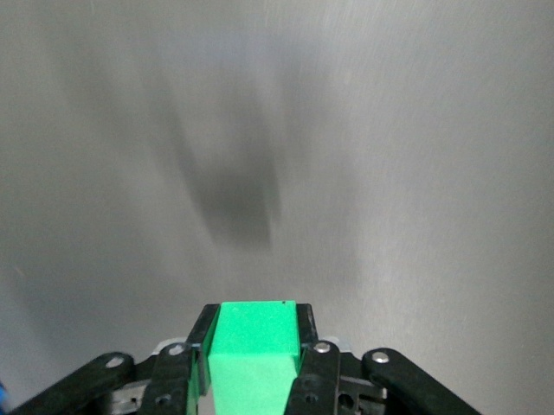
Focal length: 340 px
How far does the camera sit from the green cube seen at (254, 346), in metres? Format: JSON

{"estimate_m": 0.127}

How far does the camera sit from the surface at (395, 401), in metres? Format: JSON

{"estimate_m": 0.096}

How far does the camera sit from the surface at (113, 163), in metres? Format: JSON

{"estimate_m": 0.199}

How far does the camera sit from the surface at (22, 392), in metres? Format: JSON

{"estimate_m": 0.279}

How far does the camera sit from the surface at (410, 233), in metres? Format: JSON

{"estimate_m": 0.200}

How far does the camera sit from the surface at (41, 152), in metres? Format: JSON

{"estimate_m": 0.201}

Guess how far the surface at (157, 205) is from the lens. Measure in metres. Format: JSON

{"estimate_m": 0.207}

